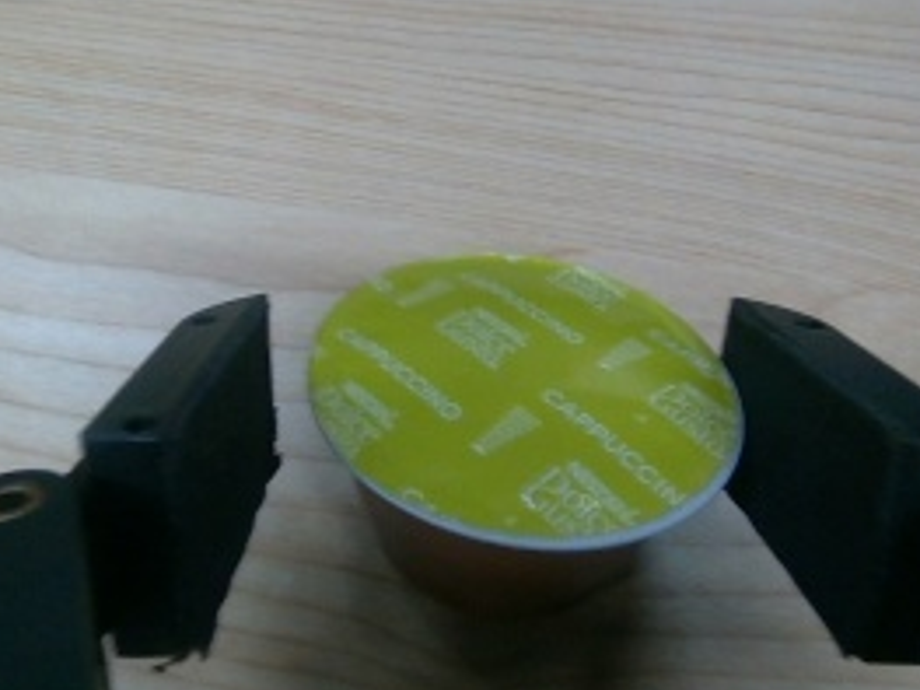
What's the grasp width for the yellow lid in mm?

46 millimetres

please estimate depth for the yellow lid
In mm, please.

79 millimetres

